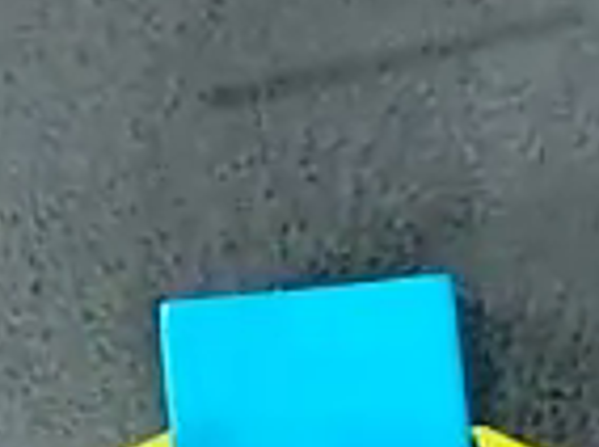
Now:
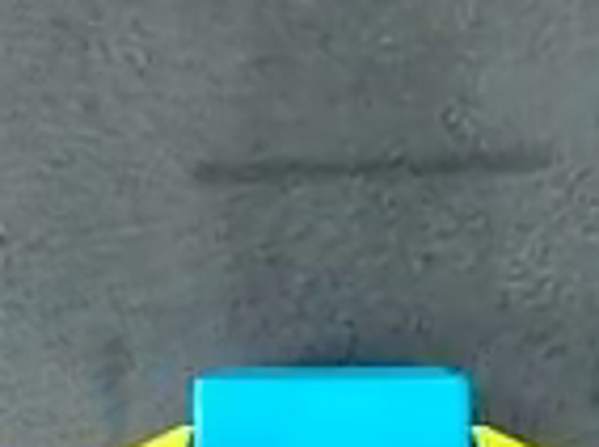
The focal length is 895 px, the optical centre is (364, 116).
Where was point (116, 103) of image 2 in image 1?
[113, 45]
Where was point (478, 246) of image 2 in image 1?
[526, 118]
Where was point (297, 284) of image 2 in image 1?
[344, 195]
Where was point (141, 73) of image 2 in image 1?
[135, 9]
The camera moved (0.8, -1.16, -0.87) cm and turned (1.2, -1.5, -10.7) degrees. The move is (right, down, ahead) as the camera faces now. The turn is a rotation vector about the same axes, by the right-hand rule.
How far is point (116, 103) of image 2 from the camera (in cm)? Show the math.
Same point in image 1: (113, 45)
Lens distortion: too large to triangulate
Depth ≈ 13.3 cm
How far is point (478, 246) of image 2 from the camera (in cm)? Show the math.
Same point in image 1: (526, 118)
Lens distortion: small
With the camera's turn undone = (526, 118) rotated by (-1.2, 1.5, 10.7) degrees = (545, 169)
Shift in y = 169 - 246 = -77 px
Pixels from centre = 169 - 116 = 53 px
Depth = (focal length × move down - pixels from centre × move ahead) / shift = (895 × (-1.16) - 53 × (-0.87)) / (-77) = (-1038.2 - (-46.11)) / (-77) = -992.09 / (-77) = 12.9 cm
